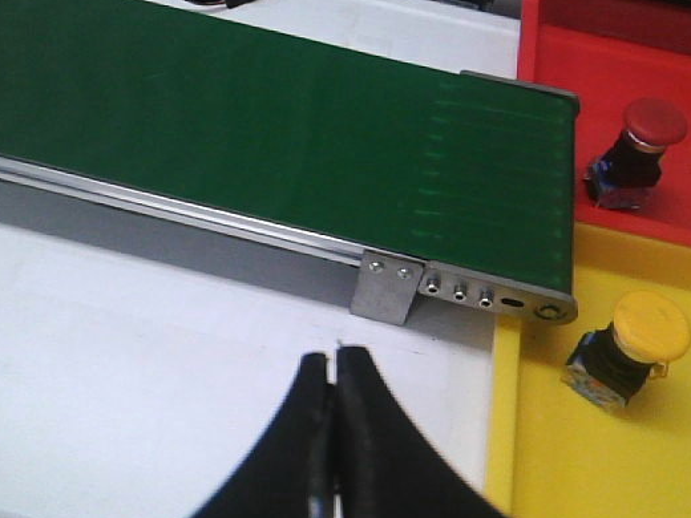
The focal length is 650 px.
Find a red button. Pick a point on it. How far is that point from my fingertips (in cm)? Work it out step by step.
Where the fingertips would meet: at (346, 401), depth ≈ 11.7 cm
Red button: at (654, 121), depth ≈ 40.0 cm
Ahead = object depth - fingertip depth = 40.0 - 11.7 = 28.3 cm
Right of the fingertips ≈ 19.4 cm
Down from the fingertips ≈ -9.3 cm
Straight-line distance = √(ahead² + right² + down²) = √(28.3² + 19.4² + (-9.3)²) = 35.5 cm
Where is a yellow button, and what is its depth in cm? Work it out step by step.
Position in the image: (654, 331)
Edges: (614, 326), (689, 326)
Apparent span = 689 - 614 = 75 px
Physical span ≈ 3.6 cm
Distance from the camera = focal length × physical span / apparent span = 650 × 3.6 / 75 = 31.2 cm
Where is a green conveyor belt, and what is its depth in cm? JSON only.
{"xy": [376, 152], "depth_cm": 38.0}
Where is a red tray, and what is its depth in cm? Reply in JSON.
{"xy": [613, 48], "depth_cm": 56.0}
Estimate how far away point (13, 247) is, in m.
0.41
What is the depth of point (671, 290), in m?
0.42
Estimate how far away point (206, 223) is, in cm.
35.2
